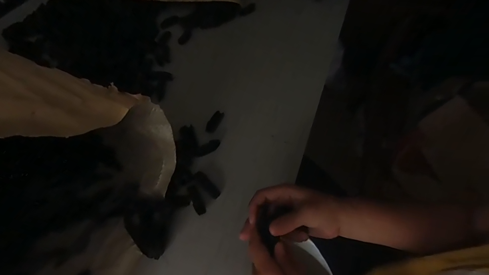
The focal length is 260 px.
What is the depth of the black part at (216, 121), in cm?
49.2
